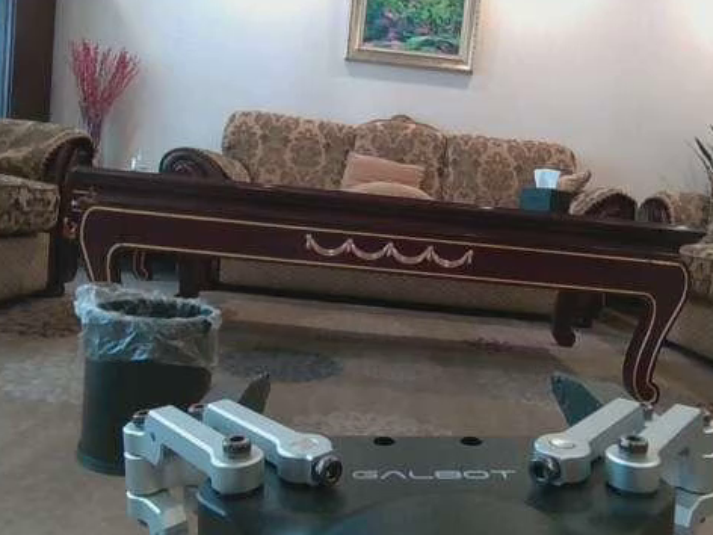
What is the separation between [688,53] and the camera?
359.7cm

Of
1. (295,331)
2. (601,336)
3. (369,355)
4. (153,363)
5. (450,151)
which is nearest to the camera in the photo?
(153,363)

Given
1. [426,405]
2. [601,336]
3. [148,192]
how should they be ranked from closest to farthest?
[426,405] < [148,192] < [601,336]

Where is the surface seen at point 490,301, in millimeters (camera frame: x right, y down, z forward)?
(642, 163, 2824)

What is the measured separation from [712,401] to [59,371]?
5.992ft

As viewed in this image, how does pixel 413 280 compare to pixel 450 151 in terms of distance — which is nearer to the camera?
pixel 413 280

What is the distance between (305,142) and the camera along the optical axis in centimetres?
342.1

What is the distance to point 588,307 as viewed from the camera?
9.111ft

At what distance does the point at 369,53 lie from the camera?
364.7 centimetres

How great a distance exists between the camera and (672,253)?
159.4cm

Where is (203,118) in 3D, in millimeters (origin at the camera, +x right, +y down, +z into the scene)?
(-953, -930, 3707)

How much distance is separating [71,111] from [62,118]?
0.314 feet

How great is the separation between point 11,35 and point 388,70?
7.042 ft

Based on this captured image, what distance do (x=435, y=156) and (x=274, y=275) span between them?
4.157 ft

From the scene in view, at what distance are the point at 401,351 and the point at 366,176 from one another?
1.523 metres

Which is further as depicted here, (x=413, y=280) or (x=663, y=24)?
(x=663, y=24)

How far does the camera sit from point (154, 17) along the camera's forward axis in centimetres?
366.0

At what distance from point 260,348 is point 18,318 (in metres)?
0.815

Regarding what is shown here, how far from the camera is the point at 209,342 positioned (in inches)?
42.03

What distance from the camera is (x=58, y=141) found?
7.378ft

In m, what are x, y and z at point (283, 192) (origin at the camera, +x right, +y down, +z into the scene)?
(-0.187, -0.192, 1.526)

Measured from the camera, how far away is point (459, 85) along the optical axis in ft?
11.998

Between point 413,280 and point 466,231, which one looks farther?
point 413,280
